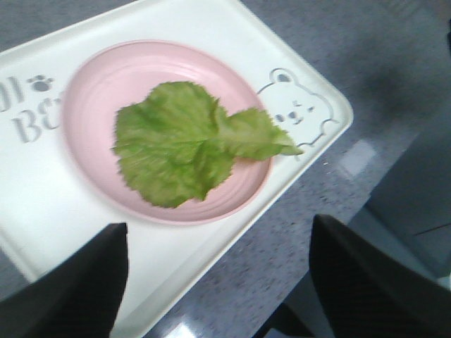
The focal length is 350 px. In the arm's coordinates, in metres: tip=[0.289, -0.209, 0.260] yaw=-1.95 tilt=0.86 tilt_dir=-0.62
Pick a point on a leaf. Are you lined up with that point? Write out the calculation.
Leaf: at (177, 141)
Where the gripper would land if lowered straight down: (150, 288)
Offset right in the image ≈ 0.012 m
Offset up in the image ≈ 0.126 m
Image right, in the arm's axes = (cos(yaw), sin(yaw)) = (cos(-1.95), sin(-1.95)) = (-0.370, -0.929)
Image up, in the arm's axes = (-sin(yaw), cos(yaw)) = (0.929, -0.370)
Move = offset right · image right + offset up · image up = 0.012 · (-0.370, -0.929) + 0.126 · (0.929, -0.370) = (0.113, -0.058) m
New position = tip + move = (0.289, -0.209) + (0.113, -0.058) = (0.402, -0.267) m
Length of the move = √(0.113² + (-0.058)²) = 0.127 m
Lined up (within 0.02 m)? 0.127 ≥ 0.02, so no
